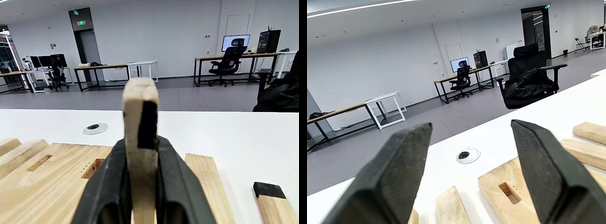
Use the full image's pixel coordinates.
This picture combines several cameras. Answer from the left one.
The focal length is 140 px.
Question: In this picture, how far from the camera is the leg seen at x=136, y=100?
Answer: 2.1 in

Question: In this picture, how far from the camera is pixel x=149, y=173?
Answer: 2.5 in

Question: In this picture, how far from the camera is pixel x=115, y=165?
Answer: 2.5 in

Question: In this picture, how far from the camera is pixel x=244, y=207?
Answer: 5.5 in

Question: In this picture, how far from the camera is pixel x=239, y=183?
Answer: 6.5 in

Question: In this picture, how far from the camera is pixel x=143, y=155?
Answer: 2.3 in

